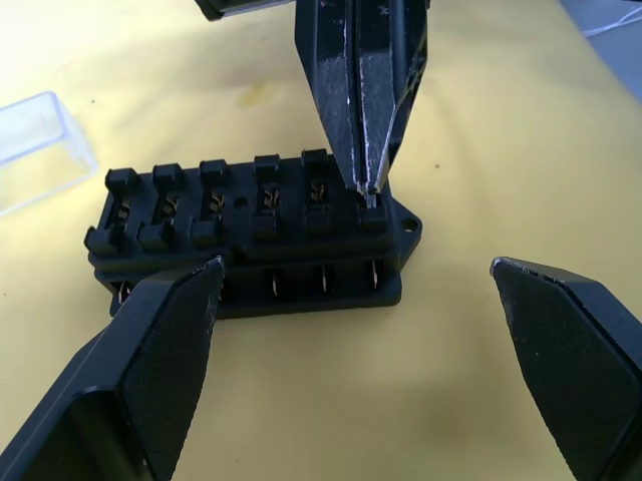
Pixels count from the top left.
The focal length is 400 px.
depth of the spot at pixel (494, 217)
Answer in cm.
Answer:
12.8 cm
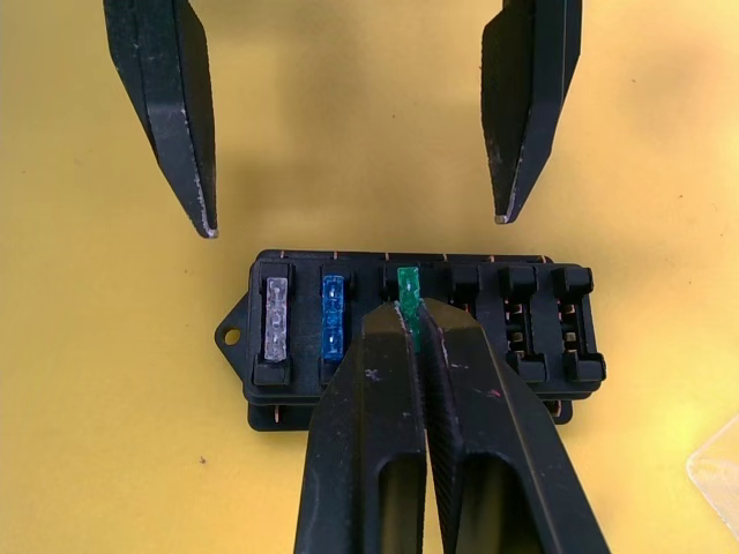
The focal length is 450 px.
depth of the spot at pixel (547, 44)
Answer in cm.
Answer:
9.7 cm
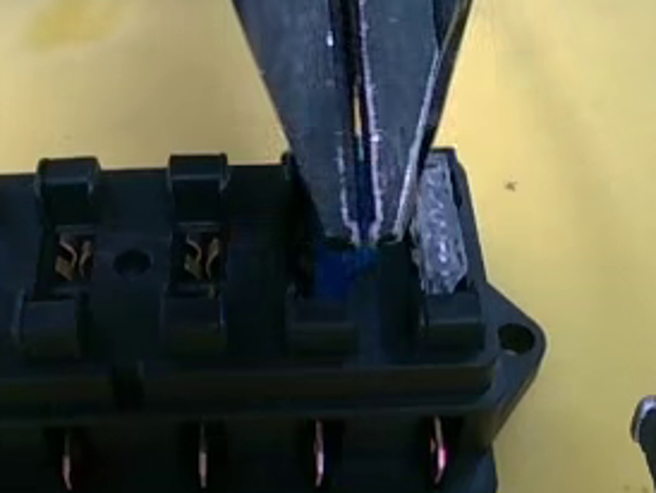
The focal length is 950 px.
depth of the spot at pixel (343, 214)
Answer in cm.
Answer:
9.2 cm
